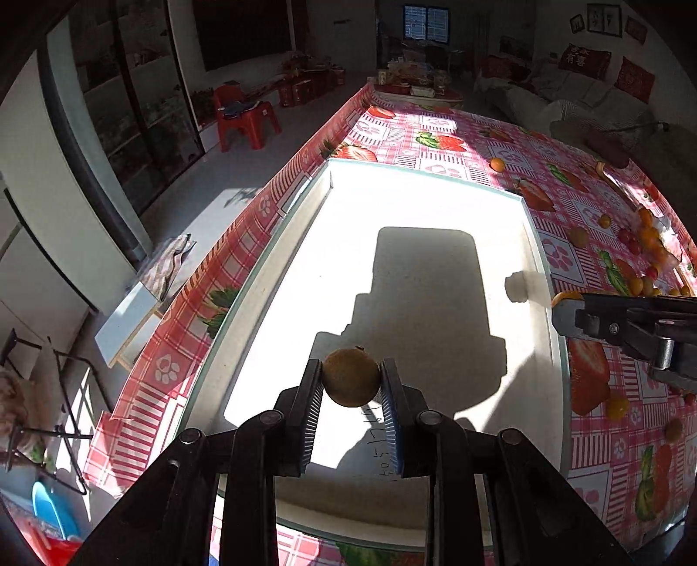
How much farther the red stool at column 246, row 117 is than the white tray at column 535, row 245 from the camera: 51 in.
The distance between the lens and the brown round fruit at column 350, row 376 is 4 in.
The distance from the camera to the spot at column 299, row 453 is 3 in.
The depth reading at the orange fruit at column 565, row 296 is 5 in.
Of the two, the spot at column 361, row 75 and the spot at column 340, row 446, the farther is the spot at column 361, row 75.
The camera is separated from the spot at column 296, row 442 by 3 in.
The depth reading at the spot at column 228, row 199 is 50 in.
